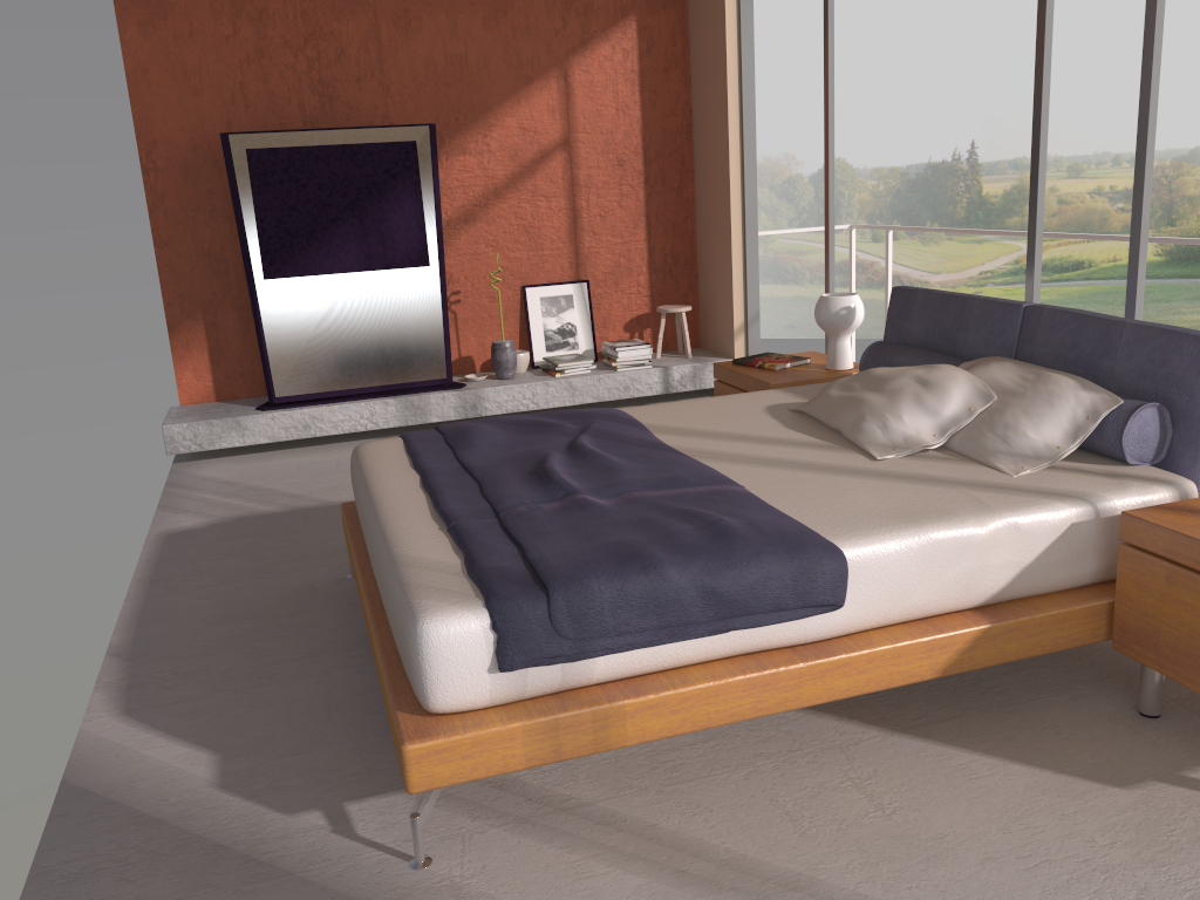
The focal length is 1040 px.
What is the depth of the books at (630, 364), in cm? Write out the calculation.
Edge pixels: (603, 363), (652, 364)
Physical size ≈ 32.3 cm
Size in pixels = sqrt((652 - 603)^2 + (364 - 363)^2) = 49 px
Depth = focal length * physical size / size in pixels = 1040 * 32.3 / 49 = 685.6 cm
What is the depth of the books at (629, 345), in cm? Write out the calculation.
Edge pixels: (601, 346), (651, 345)
Physical size ≈ 33.0 cm
Size in pixels = sqrt((651 - 601)^2 + (346 - 345)^2) = 50 px
Depth = focal length * physical size / size in pixels = 1040 * 33.0 / 50 = 686.4 cm
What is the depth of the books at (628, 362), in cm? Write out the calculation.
Edge pixels: (609, 363), (651, 360)
Physical size ≈ 27.7 cm
Size in pixels = sqrt((651 - 609)^2 + (363 - 360)^2) = 42 px
Depth = focal length * physical size / size in pixels = 1040 * 27.7 / 42 = 685.9 cm
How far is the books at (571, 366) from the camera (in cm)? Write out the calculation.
Edge pixels: (541, 367), (594, 365)
Physical size ≈ 34.5 cm
Size in pixels = sqrt((594 - 541)^2 + (367 - 365)^2) = 53 px
Depth = focal length * physical size / size in pixels = 1040 * 34.5 / 53 = 677.0 cm
